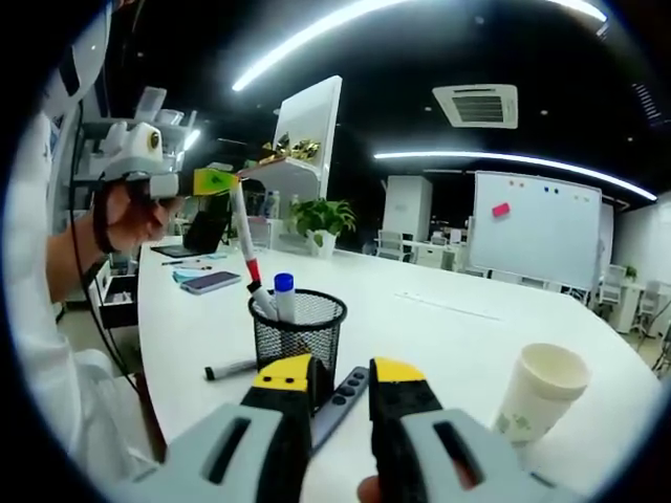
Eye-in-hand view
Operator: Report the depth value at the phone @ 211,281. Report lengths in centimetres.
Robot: I'd say 46.5 cm.
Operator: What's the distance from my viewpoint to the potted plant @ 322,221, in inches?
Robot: Depth: 41.6 in.
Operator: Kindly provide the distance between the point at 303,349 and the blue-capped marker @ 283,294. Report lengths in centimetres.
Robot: Looks like 4.9 cm.
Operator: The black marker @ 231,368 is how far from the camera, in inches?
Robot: It's about 7.7 in away.
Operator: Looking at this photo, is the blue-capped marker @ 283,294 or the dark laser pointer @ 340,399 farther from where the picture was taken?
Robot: It would be the dark laser pointer.
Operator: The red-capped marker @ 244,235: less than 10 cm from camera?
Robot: No
